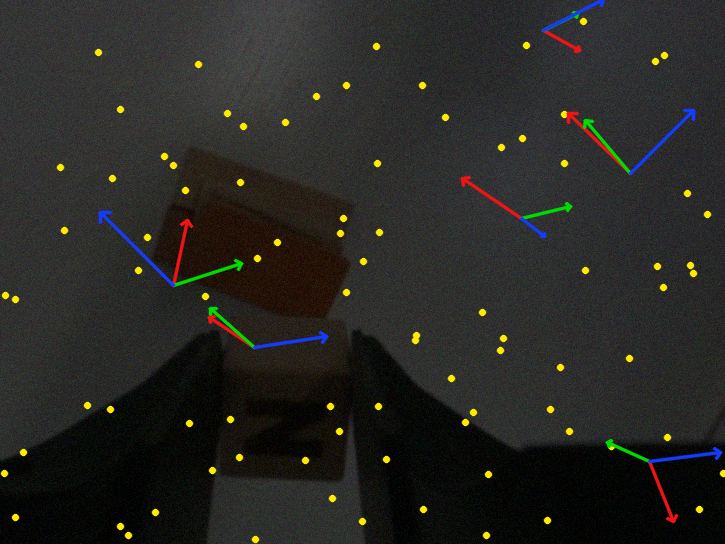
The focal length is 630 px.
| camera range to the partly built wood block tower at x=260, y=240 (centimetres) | 23.0 |
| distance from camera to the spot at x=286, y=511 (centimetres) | 36.9 |
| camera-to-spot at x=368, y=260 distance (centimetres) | 34.7 |
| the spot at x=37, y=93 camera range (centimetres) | 29.3 |
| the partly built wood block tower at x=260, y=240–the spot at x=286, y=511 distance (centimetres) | 20.8 |
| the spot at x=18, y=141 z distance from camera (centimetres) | 29.5 |
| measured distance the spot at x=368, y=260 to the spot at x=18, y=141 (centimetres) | 19.0 |
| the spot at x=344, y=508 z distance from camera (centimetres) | 37.7 |
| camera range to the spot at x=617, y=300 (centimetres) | 38.7 |
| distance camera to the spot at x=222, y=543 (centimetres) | 36.4 |
